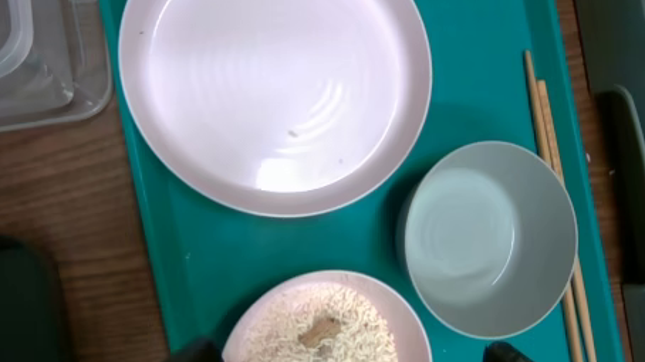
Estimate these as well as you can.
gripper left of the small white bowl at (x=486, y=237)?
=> yes
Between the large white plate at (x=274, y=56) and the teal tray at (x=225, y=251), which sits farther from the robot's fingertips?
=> large white plate
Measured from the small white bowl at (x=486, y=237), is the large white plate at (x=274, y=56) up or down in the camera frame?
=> up
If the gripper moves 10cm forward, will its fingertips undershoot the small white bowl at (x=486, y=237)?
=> yes
